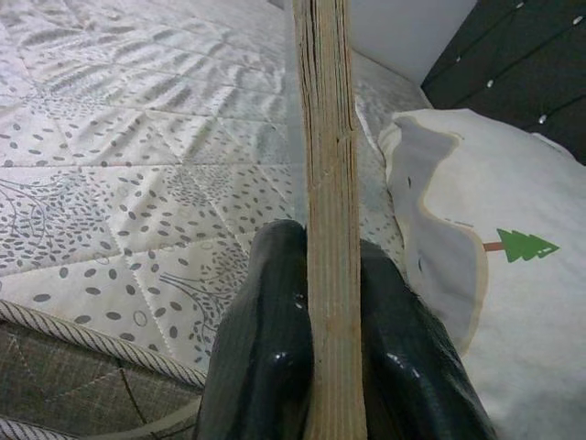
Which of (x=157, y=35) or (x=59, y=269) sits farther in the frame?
(x=157, y=35)

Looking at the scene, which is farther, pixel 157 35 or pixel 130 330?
pixel 157 35

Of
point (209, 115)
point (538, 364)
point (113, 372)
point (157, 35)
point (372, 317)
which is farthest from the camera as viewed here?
point (157, 35)

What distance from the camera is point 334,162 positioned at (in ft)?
0.211

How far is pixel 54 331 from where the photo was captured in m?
0.224

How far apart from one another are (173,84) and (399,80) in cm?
102.8

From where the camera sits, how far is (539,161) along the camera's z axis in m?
0.457

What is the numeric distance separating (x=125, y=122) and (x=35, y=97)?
0.268 ft

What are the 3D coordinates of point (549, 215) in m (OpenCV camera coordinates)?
(0.252, -0.002, 0.374)

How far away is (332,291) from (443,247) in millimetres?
375

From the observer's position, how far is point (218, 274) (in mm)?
312

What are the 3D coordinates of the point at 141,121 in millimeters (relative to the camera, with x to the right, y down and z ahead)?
(-174, -108, 418)

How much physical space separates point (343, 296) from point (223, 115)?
503 millimetres

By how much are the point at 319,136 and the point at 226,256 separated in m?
0.277

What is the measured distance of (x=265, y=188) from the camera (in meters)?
0.440

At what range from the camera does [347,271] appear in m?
0.061

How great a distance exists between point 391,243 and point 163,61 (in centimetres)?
42.5

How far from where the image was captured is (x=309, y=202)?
6.5cm

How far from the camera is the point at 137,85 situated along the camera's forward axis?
474 mm

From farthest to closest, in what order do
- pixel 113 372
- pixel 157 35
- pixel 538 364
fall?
pixel 157 35, pixel 538 364, pixel 113 372

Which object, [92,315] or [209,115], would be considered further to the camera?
[209,115]

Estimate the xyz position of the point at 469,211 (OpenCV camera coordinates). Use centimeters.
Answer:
(18.7, -0.7, 40.7)

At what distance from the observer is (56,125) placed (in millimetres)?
351
